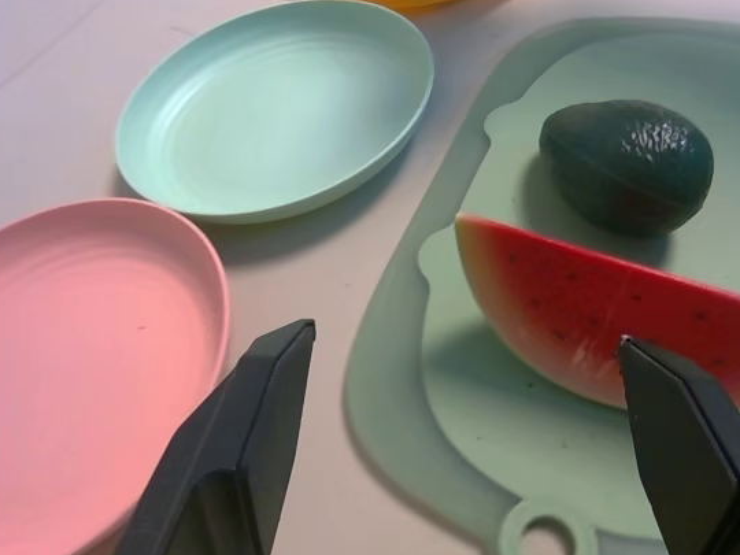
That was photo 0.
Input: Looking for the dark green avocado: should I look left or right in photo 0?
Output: right
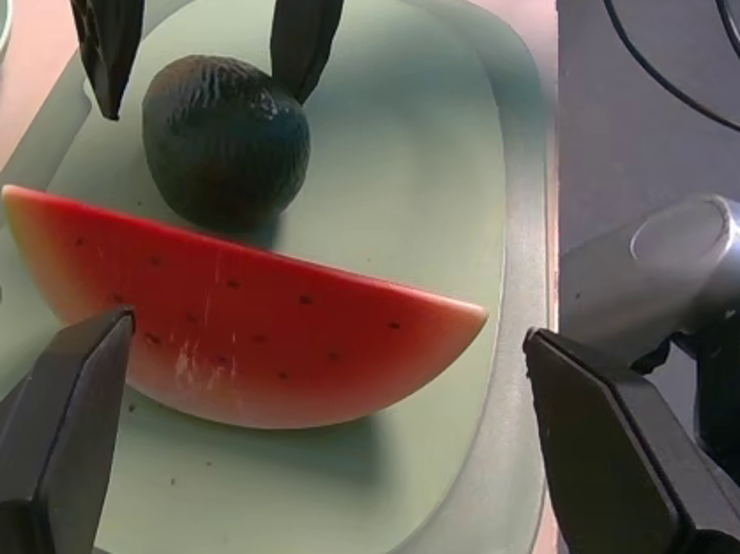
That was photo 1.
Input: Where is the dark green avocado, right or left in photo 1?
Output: left
